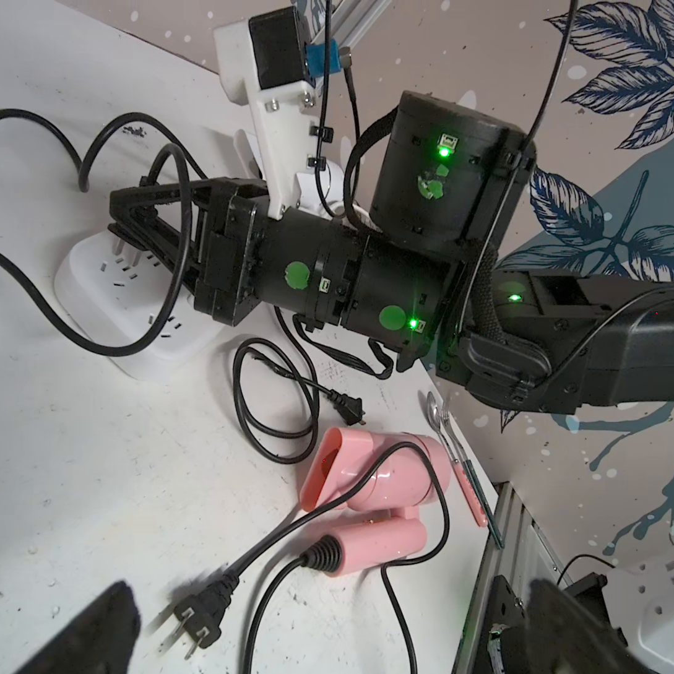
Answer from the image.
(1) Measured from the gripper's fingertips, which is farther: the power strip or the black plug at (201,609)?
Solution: the power strip
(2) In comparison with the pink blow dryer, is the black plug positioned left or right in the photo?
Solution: left
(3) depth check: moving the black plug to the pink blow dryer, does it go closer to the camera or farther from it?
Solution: farther
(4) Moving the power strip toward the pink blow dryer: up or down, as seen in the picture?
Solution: down
